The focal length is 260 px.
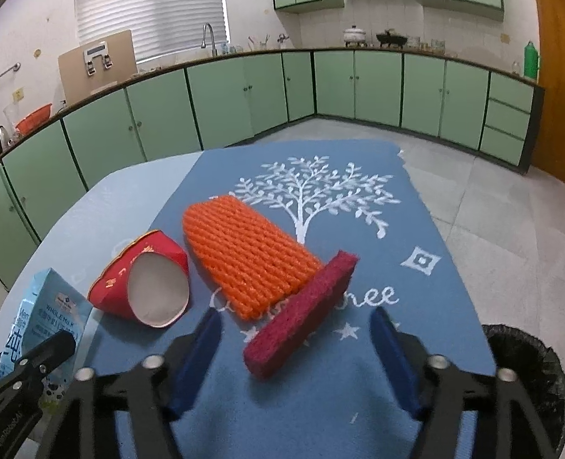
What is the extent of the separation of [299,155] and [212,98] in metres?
1.615

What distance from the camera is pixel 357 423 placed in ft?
0.323

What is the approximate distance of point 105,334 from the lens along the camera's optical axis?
0.511ft

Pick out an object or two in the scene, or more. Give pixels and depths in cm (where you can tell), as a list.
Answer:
- red paper cup (142, 283): 14.6 cm
- orange foam net (249, 259)
- black bag (537, 374)
- dark red sponge (302, 312): 11.7 cm

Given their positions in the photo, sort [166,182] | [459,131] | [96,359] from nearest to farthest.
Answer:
[96,359] < [166,182] < [459,131]

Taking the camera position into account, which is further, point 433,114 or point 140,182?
point 433,114

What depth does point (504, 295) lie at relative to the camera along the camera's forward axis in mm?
625

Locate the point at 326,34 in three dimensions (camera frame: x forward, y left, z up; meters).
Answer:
(2.299, -0.456, 2.274)

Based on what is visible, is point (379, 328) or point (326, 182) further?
point (326, 182)

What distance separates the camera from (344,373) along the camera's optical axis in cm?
12.3

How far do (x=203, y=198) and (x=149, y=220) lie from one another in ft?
0.234

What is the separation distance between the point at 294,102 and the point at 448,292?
7.928ft

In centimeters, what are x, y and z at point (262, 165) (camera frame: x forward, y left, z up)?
(35.2, 2.8, 8.9)

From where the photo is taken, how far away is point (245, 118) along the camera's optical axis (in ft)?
6.288

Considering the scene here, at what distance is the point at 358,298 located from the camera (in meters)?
0.162

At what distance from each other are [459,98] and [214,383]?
2185mm

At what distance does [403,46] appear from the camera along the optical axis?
165.1 cm

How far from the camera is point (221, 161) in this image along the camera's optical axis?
387 millimetres
